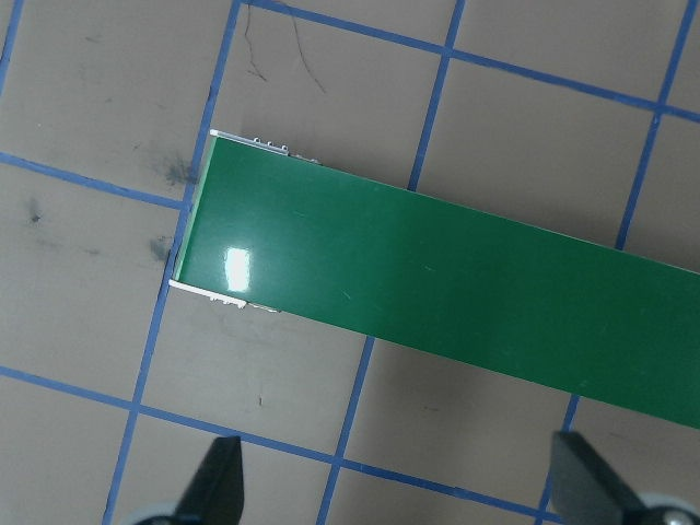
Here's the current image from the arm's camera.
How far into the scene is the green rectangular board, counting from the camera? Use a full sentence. The green rectangular board lies at roughly 0.500 metres from the camera.
